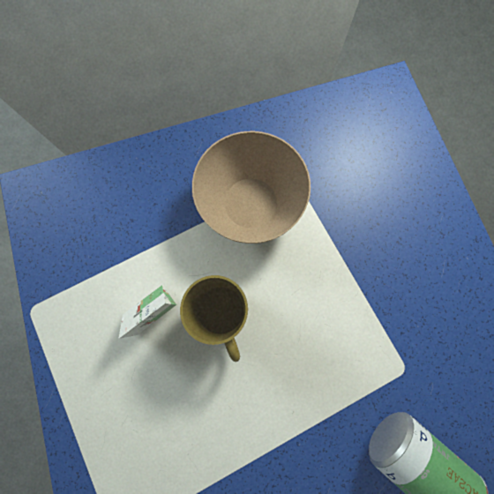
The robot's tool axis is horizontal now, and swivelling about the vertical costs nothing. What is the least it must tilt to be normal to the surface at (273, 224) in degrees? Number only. 38
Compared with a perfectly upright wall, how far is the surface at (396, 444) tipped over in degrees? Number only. 1
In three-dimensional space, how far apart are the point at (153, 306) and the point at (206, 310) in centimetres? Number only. 7.9
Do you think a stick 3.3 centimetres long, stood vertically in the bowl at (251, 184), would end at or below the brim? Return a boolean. True
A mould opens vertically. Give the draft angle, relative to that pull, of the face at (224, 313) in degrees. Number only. 90
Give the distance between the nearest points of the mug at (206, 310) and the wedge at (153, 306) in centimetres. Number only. 2.6
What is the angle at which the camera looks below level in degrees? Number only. 78
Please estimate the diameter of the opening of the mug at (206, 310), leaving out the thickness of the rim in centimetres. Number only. 7.2
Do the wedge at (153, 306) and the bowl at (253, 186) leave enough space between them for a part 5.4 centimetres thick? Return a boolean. True
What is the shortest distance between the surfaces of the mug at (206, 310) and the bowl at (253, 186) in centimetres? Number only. 5.0
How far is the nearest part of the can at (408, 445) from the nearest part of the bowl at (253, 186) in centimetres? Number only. 26.9
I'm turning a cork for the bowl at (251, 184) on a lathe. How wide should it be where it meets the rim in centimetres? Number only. 15.2
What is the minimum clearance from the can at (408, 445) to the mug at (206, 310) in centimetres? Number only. 19.9
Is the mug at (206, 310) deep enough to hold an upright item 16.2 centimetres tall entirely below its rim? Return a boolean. False
